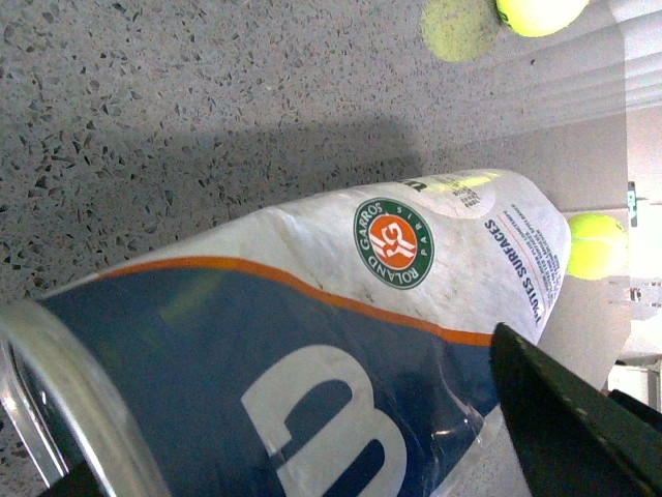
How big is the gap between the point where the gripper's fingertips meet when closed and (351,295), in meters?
0.012

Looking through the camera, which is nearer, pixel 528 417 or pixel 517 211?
pixel 528 417

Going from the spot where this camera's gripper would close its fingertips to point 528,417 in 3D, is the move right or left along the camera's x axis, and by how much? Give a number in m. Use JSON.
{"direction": "right", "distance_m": 0.032}

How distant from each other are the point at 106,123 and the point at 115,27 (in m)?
0.027

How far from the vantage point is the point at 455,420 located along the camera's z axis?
10.5 cm

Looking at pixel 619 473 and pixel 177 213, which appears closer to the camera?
pixel 619 473

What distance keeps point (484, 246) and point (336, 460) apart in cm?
9.2

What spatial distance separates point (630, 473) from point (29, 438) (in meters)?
0.115

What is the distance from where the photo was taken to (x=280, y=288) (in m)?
0.088

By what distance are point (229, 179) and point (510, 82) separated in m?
0.317

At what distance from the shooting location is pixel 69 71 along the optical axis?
0.100m

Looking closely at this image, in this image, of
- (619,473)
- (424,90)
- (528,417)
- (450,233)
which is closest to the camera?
(619,473)

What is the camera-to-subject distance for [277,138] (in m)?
0.149

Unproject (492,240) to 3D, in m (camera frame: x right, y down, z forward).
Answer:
(0.058, -0.005, 0.146)

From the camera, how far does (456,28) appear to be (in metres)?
0.277

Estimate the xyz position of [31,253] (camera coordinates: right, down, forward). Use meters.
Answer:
(-0.067, 0.000, 0.092)

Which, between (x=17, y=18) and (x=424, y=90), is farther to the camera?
(x=424, y=90)

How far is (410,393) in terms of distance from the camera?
9.8 cm

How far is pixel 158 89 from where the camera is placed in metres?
0.116

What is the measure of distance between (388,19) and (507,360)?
0.188m

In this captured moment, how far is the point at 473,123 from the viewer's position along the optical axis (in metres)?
0.288

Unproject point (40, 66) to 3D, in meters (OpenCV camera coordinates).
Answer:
(-0.068, -0.044, 0.095)

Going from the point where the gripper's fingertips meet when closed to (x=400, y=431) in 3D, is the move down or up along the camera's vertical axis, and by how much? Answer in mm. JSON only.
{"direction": "down", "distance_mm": 18}

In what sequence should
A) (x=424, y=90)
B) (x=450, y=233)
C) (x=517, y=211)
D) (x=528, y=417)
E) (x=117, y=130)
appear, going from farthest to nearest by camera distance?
1. (x=424, y=90)
2. (x=517, y=211)
3. (x=450, y=233)
4. (x=117, y=130)
5. (x=528, y=417)

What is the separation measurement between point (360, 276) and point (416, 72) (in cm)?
17.0

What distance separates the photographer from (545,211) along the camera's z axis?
0.180 metres

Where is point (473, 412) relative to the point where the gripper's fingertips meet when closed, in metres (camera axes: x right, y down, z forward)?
(0.029, 0.021, 0.009)
